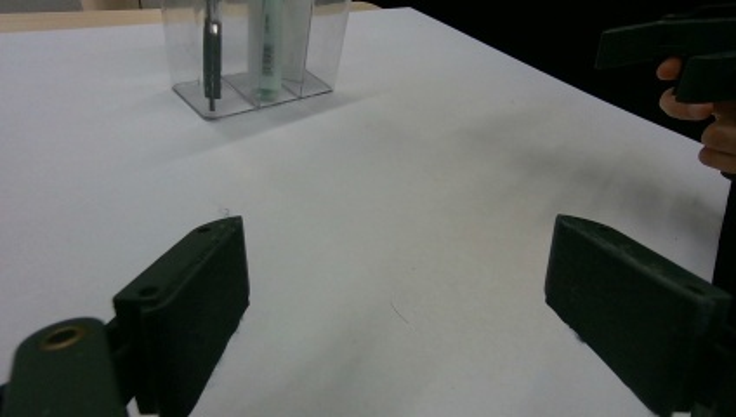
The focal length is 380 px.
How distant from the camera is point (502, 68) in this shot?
1.692 ft

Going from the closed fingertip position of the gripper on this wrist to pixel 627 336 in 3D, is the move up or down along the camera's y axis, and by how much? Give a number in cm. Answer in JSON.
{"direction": "down", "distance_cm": 1.8}

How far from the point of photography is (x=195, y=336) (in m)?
0.072

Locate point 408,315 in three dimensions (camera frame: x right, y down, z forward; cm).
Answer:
(2.1, 5.3, 18.6)

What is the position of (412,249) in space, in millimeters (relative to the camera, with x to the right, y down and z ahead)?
(27, 24, 221)

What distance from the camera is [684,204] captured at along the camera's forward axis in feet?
1.124

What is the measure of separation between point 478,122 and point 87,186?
0.319 metres

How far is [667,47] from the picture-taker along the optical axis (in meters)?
0.245

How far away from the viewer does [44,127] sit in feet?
0.744

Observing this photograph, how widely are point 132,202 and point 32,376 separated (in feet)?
0.551

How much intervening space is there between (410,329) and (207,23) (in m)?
0.212

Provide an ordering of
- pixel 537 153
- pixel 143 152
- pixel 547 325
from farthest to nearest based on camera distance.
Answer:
pixel 537 153 > pixel 143 152 > pixel 547 325

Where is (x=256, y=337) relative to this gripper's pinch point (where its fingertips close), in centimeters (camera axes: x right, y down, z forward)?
(-5.8, 4.9, 4.8)

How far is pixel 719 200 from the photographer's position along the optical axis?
36.4 centimetres

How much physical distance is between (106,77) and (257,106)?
0.378ft

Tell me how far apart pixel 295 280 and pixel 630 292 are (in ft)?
0.479

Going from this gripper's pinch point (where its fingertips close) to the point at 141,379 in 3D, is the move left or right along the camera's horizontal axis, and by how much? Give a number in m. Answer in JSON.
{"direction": "left", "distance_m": 0.050}

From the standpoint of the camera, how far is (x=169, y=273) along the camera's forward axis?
7.0 centimetres

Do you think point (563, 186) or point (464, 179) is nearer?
point (464, 179)

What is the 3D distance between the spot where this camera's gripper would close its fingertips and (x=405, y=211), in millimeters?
134

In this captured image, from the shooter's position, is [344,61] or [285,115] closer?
[285,115]

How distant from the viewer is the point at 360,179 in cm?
26.0

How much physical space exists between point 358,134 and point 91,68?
0.695 ft

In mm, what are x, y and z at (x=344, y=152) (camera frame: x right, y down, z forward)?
(-16, -41, 279)

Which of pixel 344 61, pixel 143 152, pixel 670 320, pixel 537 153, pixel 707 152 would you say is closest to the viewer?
pixel 670 320

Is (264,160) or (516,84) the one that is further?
(516,84)

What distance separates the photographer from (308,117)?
1.002 ft
